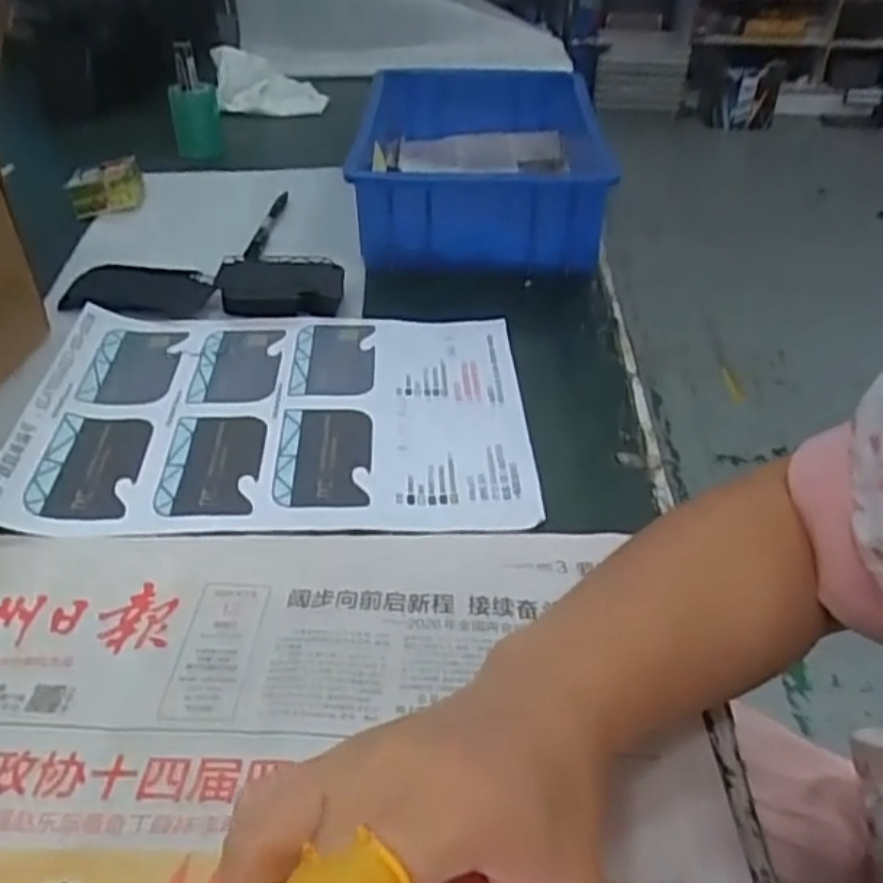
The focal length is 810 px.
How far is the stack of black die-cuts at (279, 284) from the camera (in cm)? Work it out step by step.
Endpoints: (216, 287), (344, 287)
Actual size ≈ 9.6 cm
Size in the image = 344 − 216 = 128 px
Distance from the camera = focal length × actual size ÷ size in the image = 810 × 9.6 ÷ 128 = 60.8 cm
